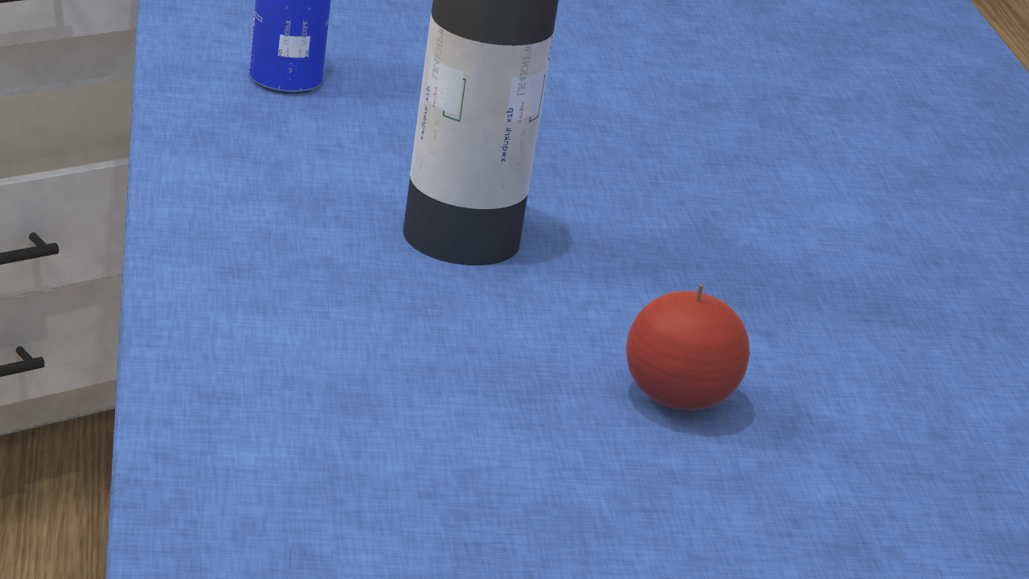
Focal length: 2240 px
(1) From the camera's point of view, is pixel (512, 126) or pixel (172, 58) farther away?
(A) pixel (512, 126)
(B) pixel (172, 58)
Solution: (B)
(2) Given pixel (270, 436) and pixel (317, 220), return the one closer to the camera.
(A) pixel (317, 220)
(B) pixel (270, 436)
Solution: (B)
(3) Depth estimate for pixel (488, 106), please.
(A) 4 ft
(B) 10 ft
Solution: (A)
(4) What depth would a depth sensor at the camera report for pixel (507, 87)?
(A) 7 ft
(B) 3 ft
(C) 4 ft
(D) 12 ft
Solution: (C)
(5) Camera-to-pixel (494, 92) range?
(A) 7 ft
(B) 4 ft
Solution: (B)
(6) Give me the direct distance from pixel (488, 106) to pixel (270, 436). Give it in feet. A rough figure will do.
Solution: 1 ft
